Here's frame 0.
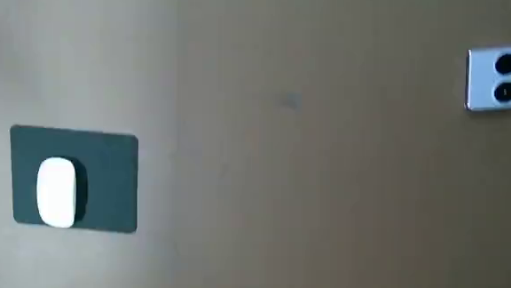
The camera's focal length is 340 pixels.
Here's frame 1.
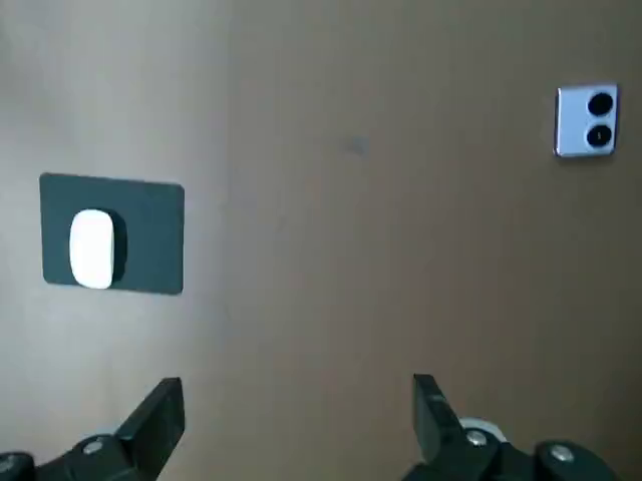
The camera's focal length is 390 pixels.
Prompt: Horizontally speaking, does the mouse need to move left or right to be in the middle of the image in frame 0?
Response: right

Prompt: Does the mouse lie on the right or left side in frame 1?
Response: left

